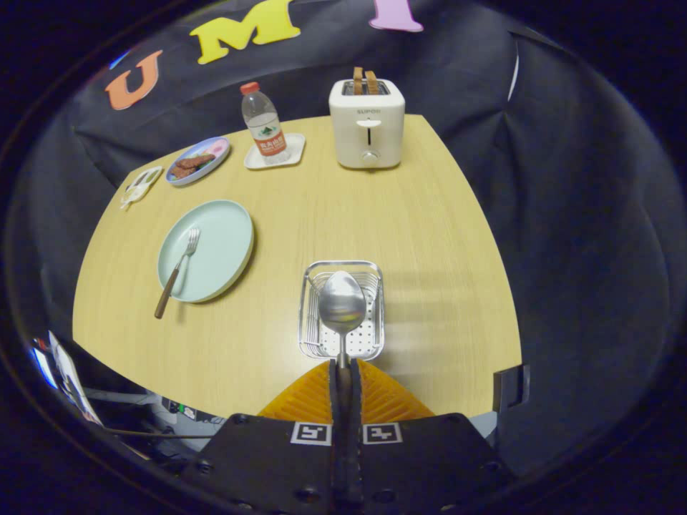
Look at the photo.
depth of the table @ (427, 243)
(a) 0.69m
(b) 0.33m

(b)

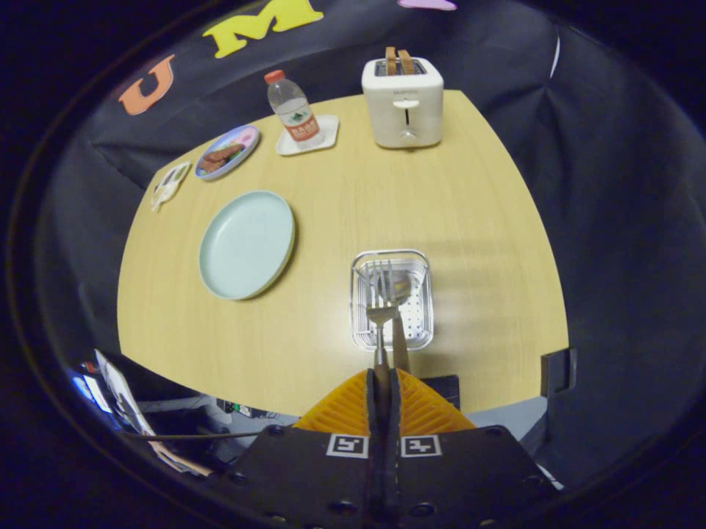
depth of the wooden table @ (470, 242)
(a) 0.17m
(b) 0.30m

(b)

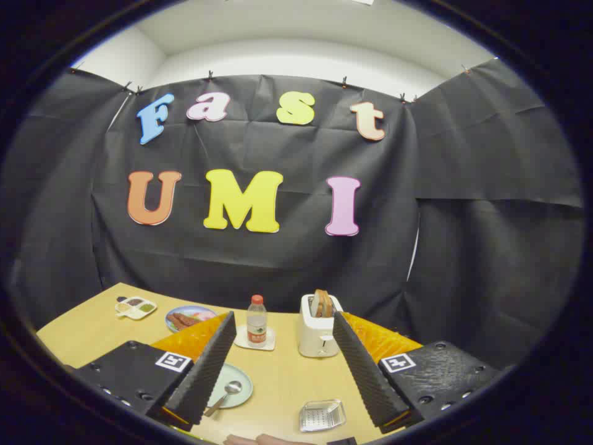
depth of the table @ (283, 370)
(a) 0.40m
(b) 1.93m
(c) 1.14m
(d) 0.68m

(a)

